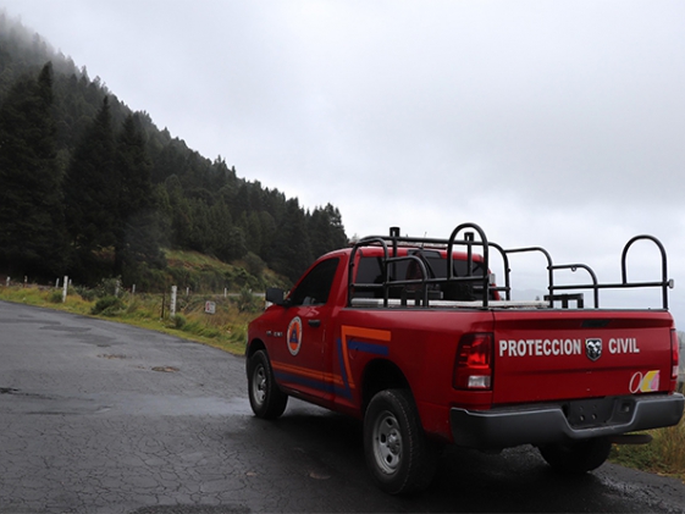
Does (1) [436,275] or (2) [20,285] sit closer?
(1) [436,275]

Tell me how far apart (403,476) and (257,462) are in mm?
1503

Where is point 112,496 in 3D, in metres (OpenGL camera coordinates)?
(-1.58, -1.65, -4.18)

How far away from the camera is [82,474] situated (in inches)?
182

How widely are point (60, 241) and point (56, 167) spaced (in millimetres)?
7124

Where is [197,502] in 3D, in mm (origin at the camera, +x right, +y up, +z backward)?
(-987, -1668, -4122)

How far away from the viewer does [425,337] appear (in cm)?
406

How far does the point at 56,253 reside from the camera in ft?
178

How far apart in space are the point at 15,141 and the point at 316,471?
194ft

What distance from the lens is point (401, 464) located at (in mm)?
4216

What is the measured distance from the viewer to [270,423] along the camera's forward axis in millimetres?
6711

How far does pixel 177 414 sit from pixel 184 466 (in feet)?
6.83

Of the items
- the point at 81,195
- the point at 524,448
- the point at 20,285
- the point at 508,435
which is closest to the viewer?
the point at 508,435

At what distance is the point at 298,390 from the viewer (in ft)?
19.8

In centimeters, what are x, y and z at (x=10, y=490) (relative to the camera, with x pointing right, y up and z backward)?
(-229, -161, -419)

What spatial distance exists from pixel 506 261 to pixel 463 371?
3578 millimetres

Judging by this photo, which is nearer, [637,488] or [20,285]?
[637,488]

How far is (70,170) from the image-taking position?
2460 inches

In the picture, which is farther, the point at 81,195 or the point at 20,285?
the point at 81,195

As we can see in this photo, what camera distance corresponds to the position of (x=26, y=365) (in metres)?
9.94

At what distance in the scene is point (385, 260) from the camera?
5119mm

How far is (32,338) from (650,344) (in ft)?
43.5

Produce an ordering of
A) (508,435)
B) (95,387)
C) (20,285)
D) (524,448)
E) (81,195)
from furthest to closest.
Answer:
(81,195) → (20,285) → (95,387) → (524,448) → (508,435)
